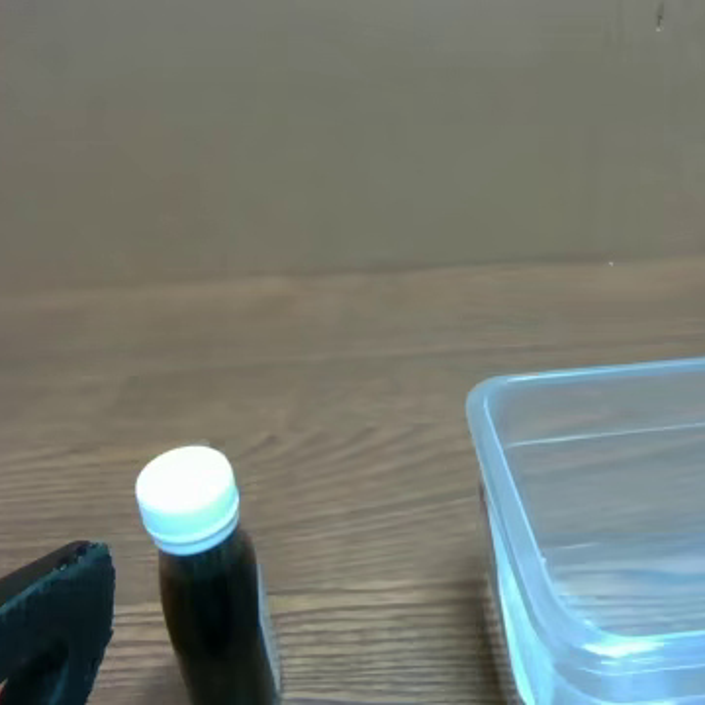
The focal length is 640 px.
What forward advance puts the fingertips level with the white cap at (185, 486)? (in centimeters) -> 9.0 centimeters
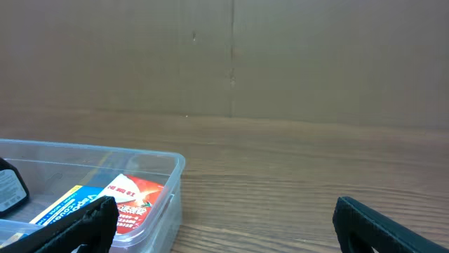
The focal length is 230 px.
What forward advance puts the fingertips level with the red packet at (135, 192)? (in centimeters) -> 13.6 centimeters
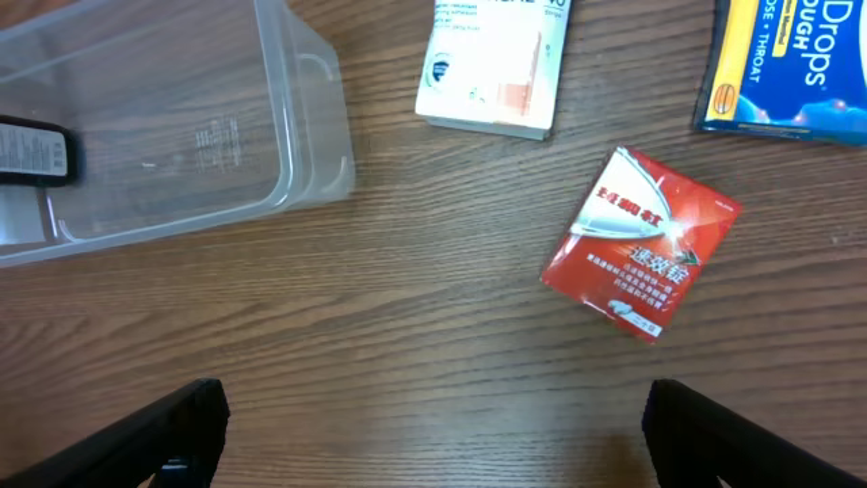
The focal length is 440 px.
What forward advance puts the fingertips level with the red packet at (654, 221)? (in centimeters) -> 14.7 centimeters
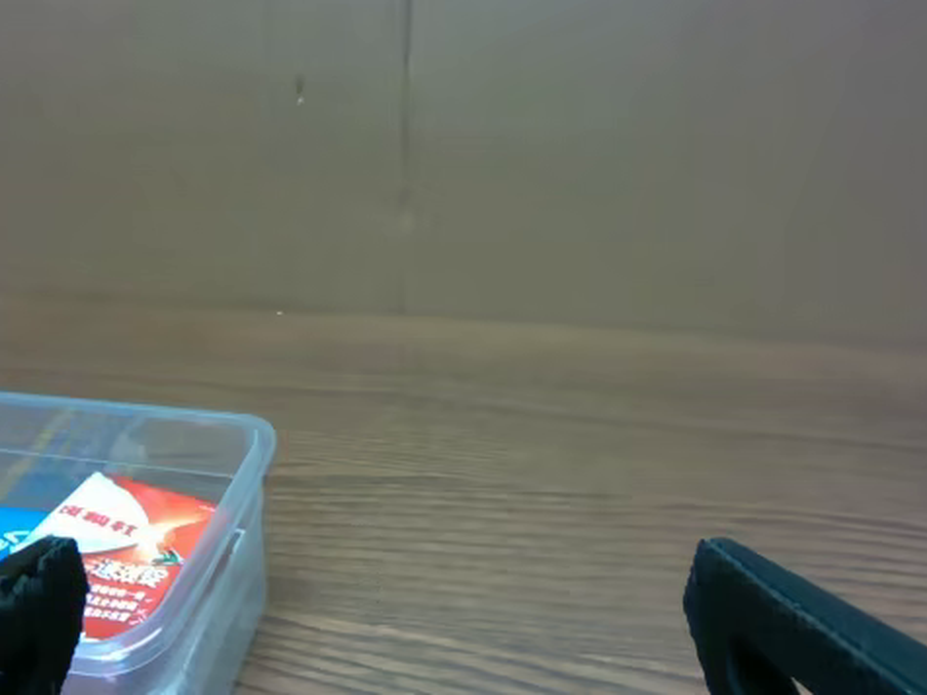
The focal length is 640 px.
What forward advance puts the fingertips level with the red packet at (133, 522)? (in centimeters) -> 13.7 centimeters
